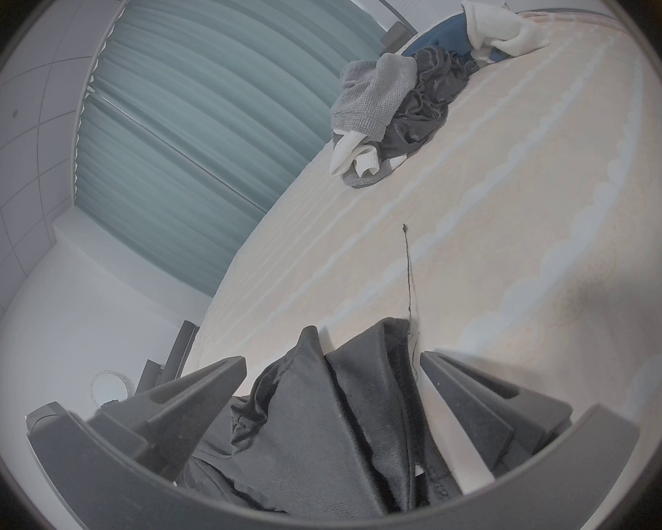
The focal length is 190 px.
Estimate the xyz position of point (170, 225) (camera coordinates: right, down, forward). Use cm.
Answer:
(-169.7, -40.8, 161.1)

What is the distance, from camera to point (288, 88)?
103.2 centimetres

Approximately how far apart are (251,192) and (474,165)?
1692 millimetres

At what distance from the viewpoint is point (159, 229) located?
1.609m

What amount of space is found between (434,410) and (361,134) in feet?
0.870

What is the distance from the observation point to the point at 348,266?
200 millimetres

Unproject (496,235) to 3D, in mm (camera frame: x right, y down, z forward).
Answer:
(103, -18, 95)

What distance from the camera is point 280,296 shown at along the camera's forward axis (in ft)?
0.965

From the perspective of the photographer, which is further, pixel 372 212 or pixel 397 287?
pixel 372 212

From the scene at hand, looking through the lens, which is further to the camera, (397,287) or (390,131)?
(390,131)

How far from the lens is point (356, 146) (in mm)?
229

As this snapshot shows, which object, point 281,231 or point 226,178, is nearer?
point 281,231

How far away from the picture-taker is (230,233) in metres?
1.756

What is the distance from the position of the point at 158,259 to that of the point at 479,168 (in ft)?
9.283

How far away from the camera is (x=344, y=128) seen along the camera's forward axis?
0.703 ft

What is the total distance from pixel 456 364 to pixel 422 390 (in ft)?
0.098

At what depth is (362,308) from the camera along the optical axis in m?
0.154

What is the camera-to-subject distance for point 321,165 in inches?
26.47

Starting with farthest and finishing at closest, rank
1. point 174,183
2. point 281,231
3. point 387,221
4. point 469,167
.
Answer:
point 174,183 > point 281,231 > point 387,221 > point 469,167

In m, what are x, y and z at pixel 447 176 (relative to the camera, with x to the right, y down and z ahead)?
(0.108, -0.081, 0.151)

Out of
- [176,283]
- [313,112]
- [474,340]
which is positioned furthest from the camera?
[176,283]

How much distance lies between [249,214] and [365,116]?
1.678 metres

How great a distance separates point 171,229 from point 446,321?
2.383m
